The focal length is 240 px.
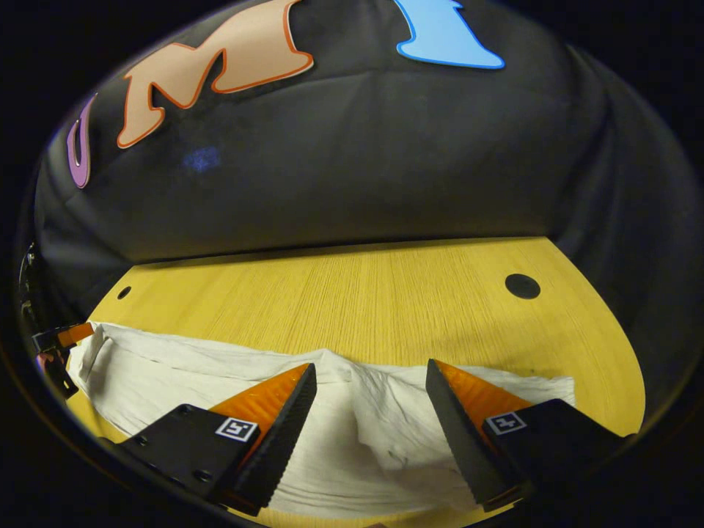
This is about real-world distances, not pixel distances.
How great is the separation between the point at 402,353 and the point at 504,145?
36.1cm

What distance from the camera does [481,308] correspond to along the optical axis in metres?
0.249

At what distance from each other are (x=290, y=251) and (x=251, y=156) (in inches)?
8.16

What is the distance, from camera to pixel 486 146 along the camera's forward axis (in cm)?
26.9

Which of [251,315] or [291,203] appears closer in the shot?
[251,315]

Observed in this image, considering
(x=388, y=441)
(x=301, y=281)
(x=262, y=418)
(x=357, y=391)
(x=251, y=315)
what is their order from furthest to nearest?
(x=301, y=281), (x=251, y=315), (x=357, y=391), (x=388, y=441), (x=262, y=418)

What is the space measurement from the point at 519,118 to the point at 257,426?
471 mm

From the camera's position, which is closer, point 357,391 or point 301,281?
point 357,391

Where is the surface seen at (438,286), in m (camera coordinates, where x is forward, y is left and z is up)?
(0.296, -0.113, -0.033)

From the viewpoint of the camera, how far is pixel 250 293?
0.337 m

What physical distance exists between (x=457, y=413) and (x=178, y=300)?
456mm

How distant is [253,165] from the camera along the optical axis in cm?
31.2

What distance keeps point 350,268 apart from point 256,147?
0.257 metres

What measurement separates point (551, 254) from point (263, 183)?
511mm

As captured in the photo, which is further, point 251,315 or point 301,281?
point 301,281

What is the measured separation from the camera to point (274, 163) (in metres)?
0.309

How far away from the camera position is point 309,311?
0.290 metres

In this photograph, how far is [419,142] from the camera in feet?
0.920

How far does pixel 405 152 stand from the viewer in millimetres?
291

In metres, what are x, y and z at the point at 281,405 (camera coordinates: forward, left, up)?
(0.089, 0.034, -0.074)

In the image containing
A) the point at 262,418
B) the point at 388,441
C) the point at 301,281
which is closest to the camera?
the point at 262,418

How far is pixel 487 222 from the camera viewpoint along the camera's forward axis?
0.353m

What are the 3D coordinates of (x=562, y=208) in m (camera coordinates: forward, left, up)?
(0.316, -0.410, 0.130)
